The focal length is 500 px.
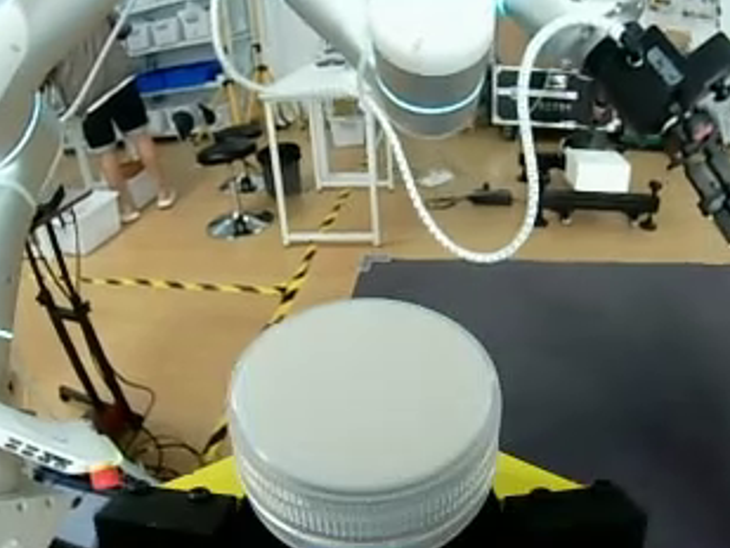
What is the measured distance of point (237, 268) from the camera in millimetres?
2160

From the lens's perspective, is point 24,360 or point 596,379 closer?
point 596,379

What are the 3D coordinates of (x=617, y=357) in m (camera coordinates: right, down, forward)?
(0.254, 0.086, 0.455)

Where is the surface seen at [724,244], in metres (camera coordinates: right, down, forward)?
(1.823, -0.151, 2.071)

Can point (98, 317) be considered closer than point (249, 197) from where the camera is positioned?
Yes

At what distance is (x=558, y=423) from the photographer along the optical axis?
1.293 feet

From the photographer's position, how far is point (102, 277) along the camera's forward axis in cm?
218.9

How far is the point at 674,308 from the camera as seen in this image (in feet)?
1.671

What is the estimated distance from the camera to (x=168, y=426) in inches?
54.60

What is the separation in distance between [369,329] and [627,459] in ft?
1.213

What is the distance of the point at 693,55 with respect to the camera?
274 mm

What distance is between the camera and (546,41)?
1.039ft

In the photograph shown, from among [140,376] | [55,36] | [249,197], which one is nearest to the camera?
[55,36]

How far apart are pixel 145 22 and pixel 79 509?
383.6 centimetres

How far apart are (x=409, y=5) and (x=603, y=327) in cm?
38.1

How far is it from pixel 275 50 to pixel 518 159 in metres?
2.192

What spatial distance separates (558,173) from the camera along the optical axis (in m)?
2.514

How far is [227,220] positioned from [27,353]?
4.049ft

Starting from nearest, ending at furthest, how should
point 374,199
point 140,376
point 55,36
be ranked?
point 55,36, point 140,376, point 374,199

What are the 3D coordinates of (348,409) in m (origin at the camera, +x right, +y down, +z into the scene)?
(-0.003, 0.020, 0.073)

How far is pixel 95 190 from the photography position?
8.540 ft

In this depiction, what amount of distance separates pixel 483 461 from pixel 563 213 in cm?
254.9

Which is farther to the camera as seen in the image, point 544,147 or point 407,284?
point 544,147
